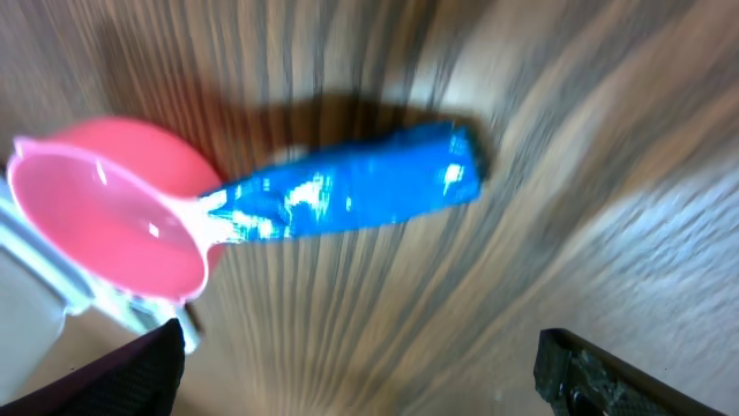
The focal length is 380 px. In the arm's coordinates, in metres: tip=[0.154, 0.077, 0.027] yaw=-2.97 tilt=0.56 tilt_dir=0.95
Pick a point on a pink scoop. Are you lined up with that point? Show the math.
Pink scoop: at (106, 180)
Spot straight below the gripper: (417, 233)
Gap right in the image: about -0.120 m
Gap up in the image: about -0.006 m (as if seen from straight overhead; perspective puts the point's pixel above the landing spot)
Image right, in the arm's axes = (cos(yaw), sin(yaw)) = (cos(-2.97), sin(-2.97)) = (-0.985, -0.171)
Image up, in the arm's axes = (-sin(yaw), cos(yaw)) = (0.171, -0.985)
Move = gap right * image right + gap up * image up = -0.120 * (-0.985, -0.171) + (-0.006) * (0.171, -0.985) = (0.117, 0.026) m
Goal = tip + move = (0.154, 0.077) + (0.117, 0.026) = (0.271, 0.103) m
Distance to move = sqrt(0.117^2 + 0.026^2) = 0.120 m
Lined up (within 0.02 m)? 0.120 >= 0.02, so no
